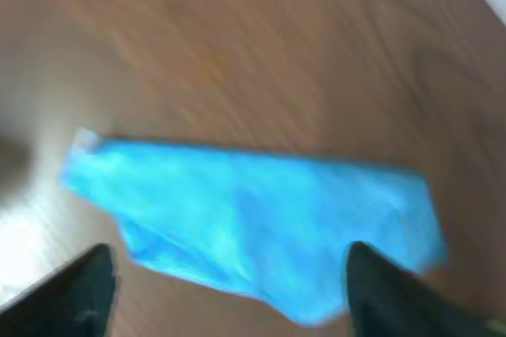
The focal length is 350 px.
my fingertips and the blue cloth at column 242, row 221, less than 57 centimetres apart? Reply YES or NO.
YES
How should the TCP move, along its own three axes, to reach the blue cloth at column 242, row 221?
1.5 centimetres to the right / 14.3 centimetres down / 20.8 centimetres forward
